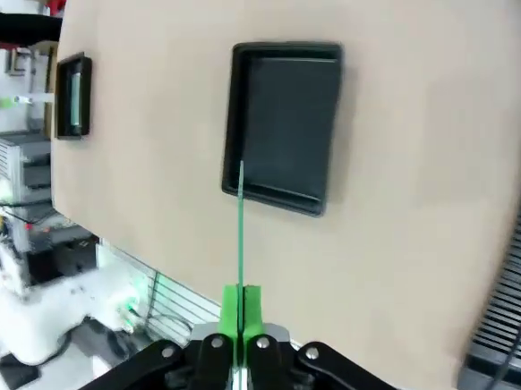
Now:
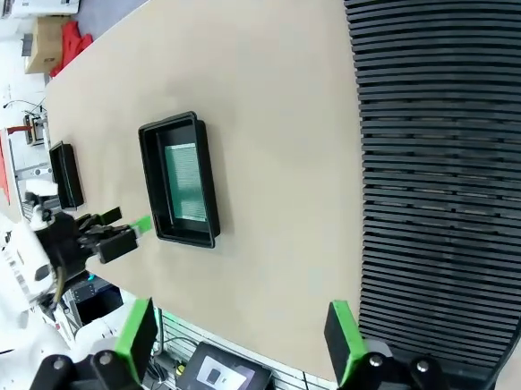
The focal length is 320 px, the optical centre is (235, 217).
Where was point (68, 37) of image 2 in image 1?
out of view
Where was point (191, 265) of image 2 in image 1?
[253, 233]
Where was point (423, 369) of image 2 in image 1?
on the gripper
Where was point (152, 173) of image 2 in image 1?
[237, 106]
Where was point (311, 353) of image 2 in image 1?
[393, 355]
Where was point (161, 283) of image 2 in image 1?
[191, 249]
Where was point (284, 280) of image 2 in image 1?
[395, 269]
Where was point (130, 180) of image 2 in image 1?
[182, 111]
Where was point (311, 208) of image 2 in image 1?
[458, 193]
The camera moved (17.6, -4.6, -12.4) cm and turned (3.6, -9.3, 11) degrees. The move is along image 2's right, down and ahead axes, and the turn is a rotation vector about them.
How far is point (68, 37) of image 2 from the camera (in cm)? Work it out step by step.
Same point in image 1: out of view, so can't triangulate
Estimated depth ~ 225.5 cm
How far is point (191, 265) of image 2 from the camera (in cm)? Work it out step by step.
Same point in image 1: (253, 233)
Lens distortion: small
With the camera's turn undone = (253, 233) rotated by (-3.6, 9.3, -11) degrees = (311, 245)
Disparity in x = 311 - 191 = 120 px
Pixels from centre = 311 - 235 = 76 px
Depth = (focal length * move right - pixels from centre * move ahead) / disparity = (320 * 17.6 - 76 * (-12.4)) / 120 = (5632 - (-942.4)) / 120 = 6574.4 / 120 = 54.8 cm
